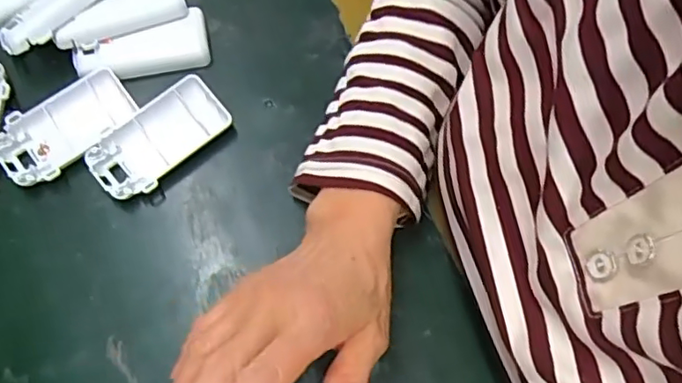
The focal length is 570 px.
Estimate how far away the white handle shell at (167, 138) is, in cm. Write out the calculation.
Edges: (101, 187), (216, 96)
Actual size: about 9.7 cm
Apparent size = sqrt((216 - 101)^2 + (187 - 96)^2) = 147 px
Depth = focal length * actual size / apparent size = 570 * 9.7 / 147 = 37.6 cm
